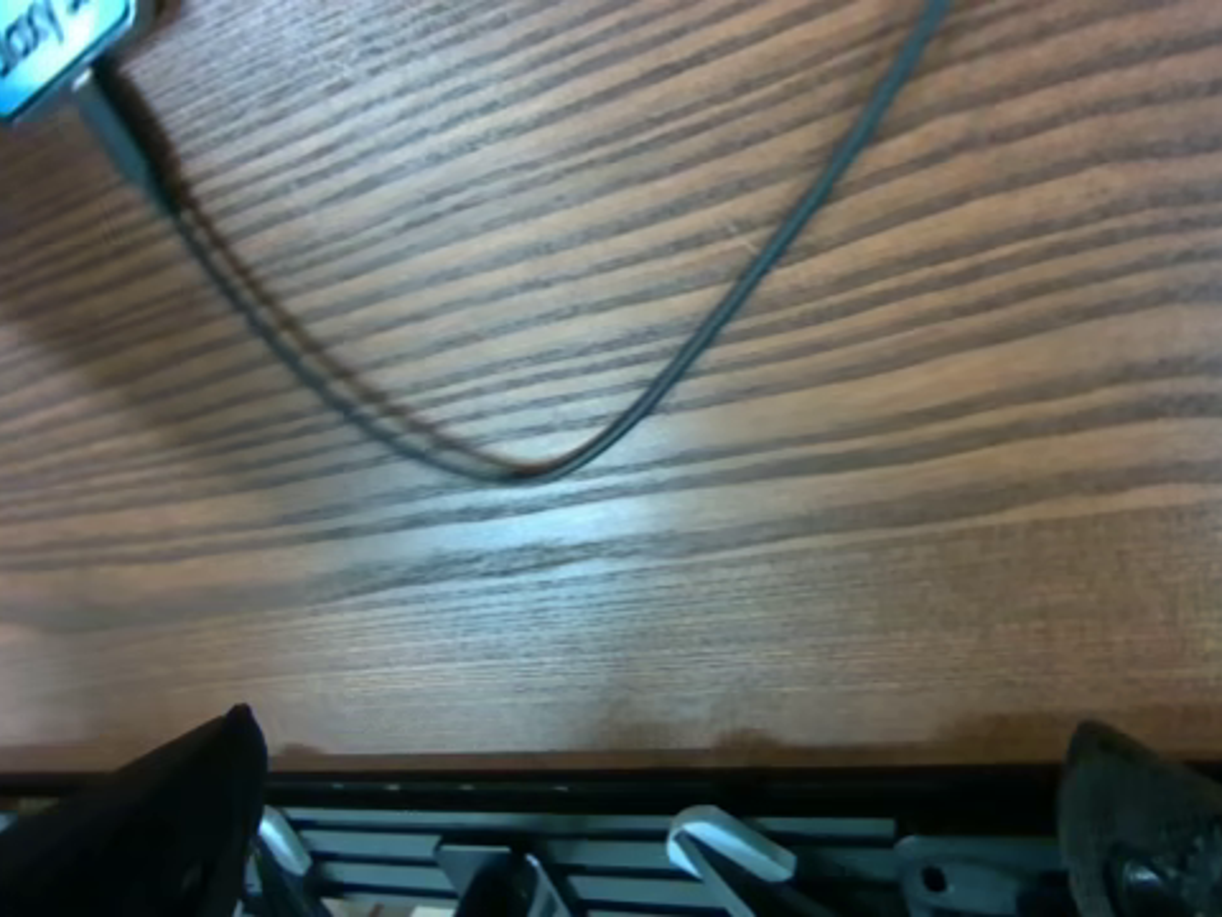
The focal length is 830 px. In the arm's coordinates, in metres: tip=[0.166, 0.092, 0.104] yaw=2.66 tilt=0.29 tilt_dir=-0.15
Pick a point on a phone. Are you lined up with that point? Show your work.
Phone: pixel (21, 47)
Going straight down, the gripper lands at: (798, 367)
Gap right in the image ≈ -0.195 m
Gap up in the image ≈ 0.064 m
Image right, in the arm's axes = (cos(yaw), sin(yaw)) = (cos(2.66), sin(2.66)) = (-0.886, 0.463)
Image up, in the arm's axes = (-sin(yaw), cos(yaw)) = (-0.463, -0.886)
Move = gap right * image right + gap up * image up = -0.195 * (-0.886, 0.463) + 0.064 * (-0.463, -0.886) = (0.143, -0.147) m
Target = tip + move = (0.166, 0.092) + (0.143, -0.147) = (0.309, -0.055) m
Distance to move = sqrt(0.143^2 + (-0.147)^2) = 0.205 m
Lined up (within 0.02 m)? 0.205 >= 0.02, so no
